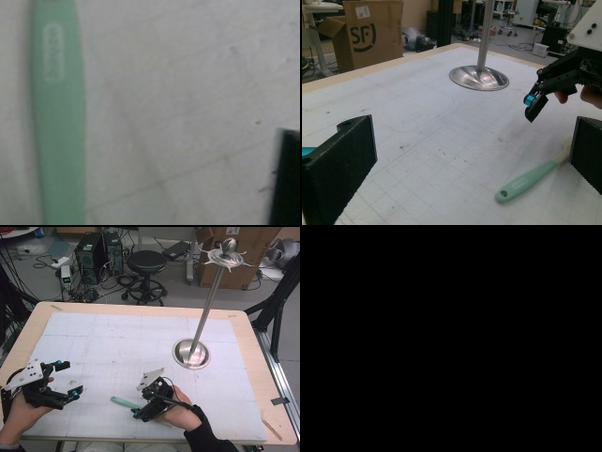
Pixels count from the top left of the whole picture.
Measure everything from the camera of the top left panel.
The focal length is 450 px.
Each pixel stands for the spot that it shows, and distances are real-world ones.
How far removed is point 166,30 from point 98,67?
3.0cm

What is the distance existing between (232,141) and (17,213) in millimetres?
75

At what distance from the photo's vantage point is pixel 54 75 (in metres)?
0.16

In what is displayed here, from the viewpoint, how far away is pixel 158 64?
0.17m

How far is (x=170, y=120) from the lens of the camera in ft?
0.52

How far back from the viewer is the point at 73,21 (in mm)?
168

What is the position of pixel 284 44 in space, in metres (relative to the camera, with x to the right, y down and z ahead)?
(0.047, -0.024, 0.178)

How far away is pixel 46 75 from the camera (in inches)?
6.19

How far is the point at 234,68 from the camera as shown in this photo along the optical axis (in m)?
0.17

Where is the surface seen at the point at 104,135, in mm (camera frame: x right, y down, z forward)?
(-16, 8, 151)

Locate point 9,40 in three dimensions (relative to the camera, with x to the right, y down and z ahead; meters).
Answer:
(-0.052, -0.027, 0.161)

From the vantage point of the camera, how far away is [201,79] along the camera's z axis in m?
0.17

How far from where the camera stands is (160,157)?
0.497 feet

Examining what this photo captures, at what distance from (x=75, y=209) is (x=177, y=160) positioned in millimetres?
37

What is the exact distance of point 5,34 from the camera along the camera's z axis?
16.1 cm

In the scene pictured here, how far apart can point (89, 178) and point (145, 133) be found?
0.081 ft
